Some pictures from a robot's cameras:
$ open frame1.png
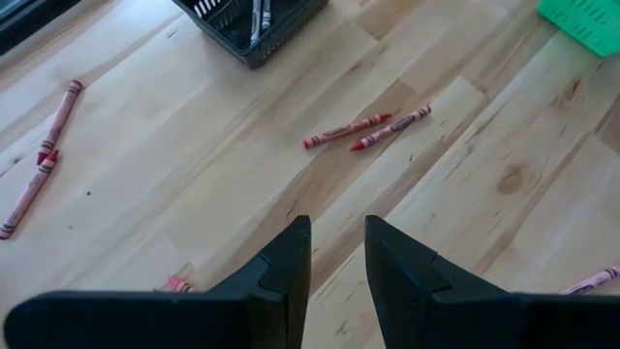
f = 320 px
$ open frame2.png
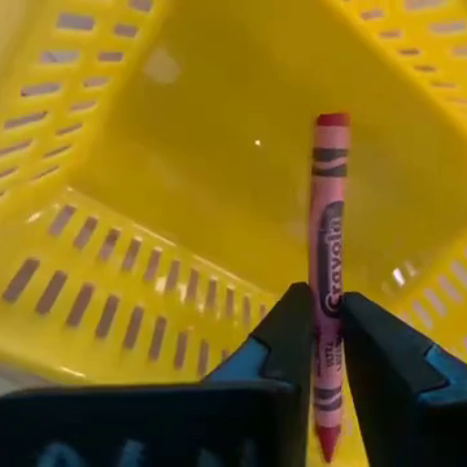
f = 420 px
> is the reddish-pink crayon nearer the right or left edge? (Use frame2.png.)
right
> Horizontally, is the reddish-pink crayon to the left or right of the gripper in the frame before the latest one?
left
